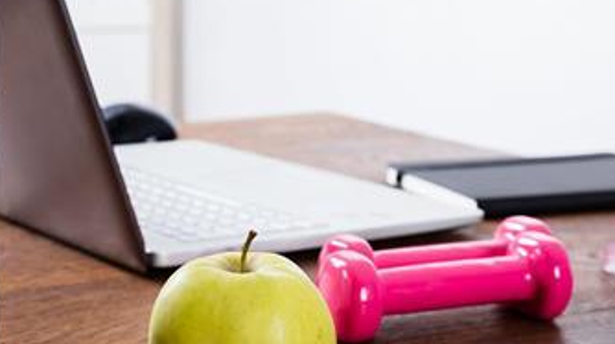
> For the black notebook @ x=556, y=184 and the pink dumbbell @ x=446, y=286, whose distance to the camera is larger?
the black notebook
